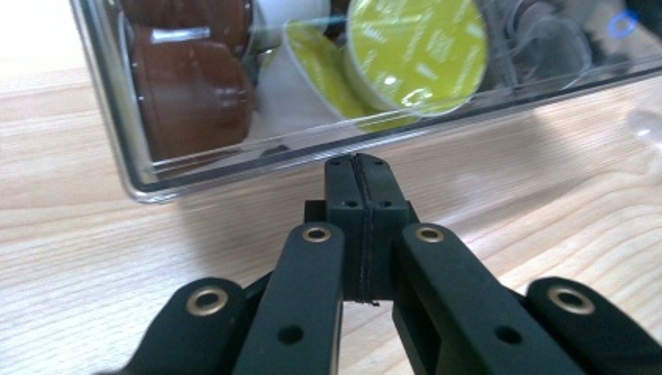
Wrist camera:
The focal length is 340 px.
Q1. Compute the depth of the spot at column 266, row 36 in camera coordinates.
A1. ~13.5 centimeters

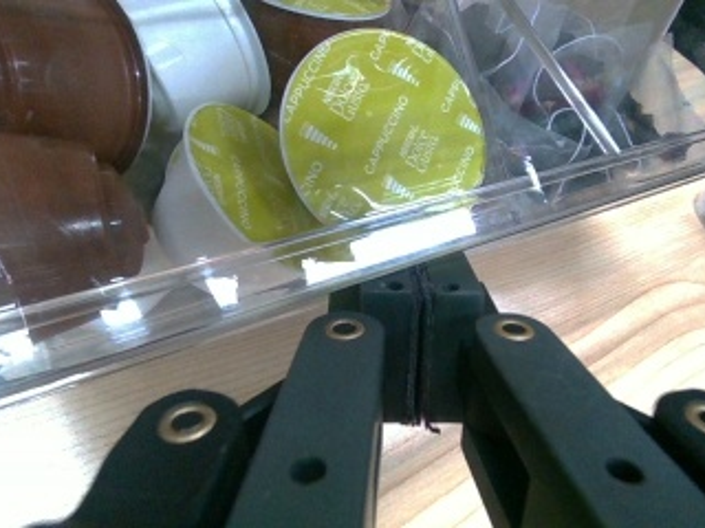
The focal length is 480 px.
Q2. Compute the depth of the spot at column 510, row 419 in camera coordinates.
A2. ~6.3 centimeters

